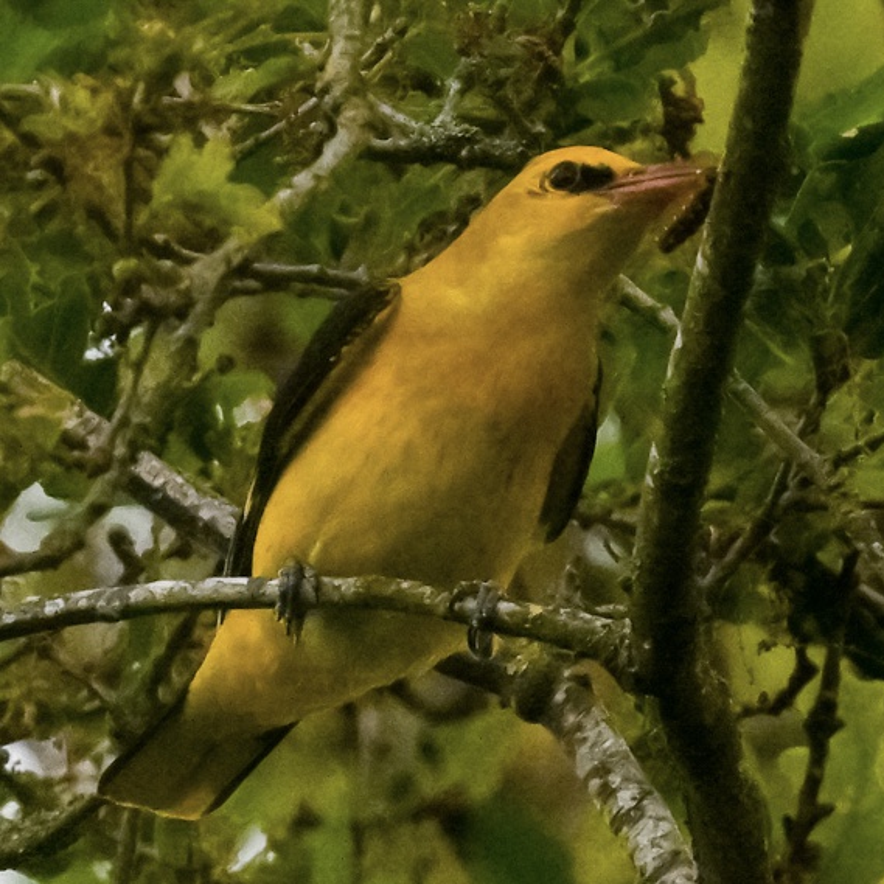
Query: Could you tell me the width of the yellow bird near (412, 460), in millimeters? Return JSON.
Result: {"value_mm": 78}
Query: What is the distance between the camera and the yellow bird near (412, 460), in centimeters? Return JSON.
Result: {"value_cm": 61.5}
